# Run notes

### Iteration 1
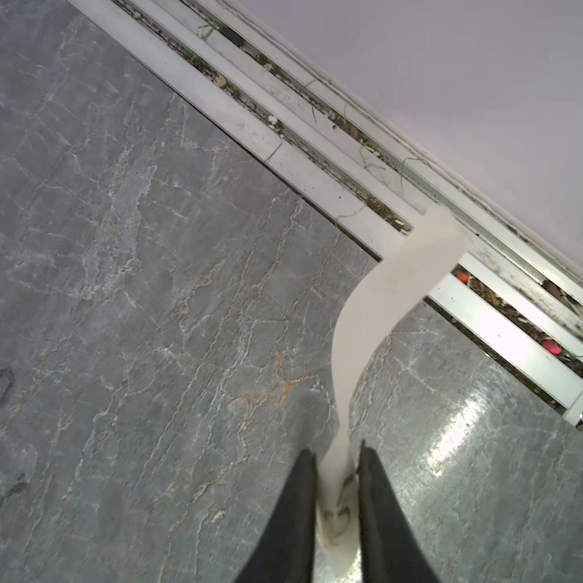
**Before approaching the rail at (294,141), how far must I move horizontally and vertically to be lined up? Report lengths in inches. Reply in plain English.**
Adjust 1.0 inches left and 2.6 inches up.


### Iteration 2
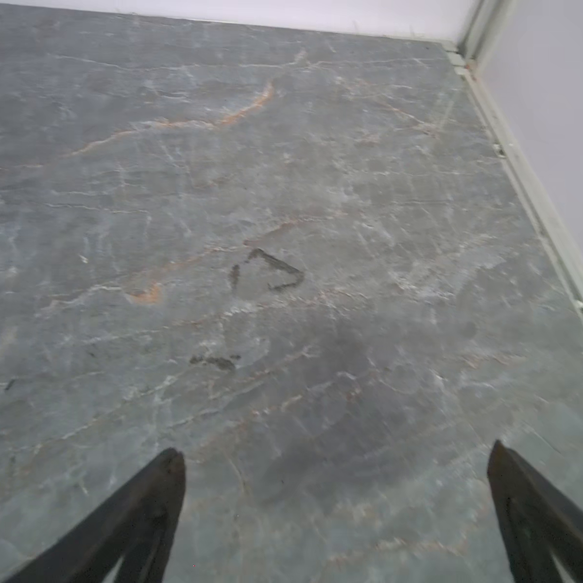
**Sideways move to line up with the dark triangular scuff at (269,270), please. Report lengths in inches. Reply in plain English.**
From here, 1.7 inches left.

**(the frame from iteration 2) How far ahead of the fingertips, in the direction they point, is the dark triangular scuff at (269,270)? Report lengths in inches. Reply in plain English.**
5.7 inches or so.

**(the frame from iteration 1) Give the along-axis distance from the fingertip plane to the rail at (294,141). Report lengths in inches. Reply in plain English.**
Around 7.4 inches forward.

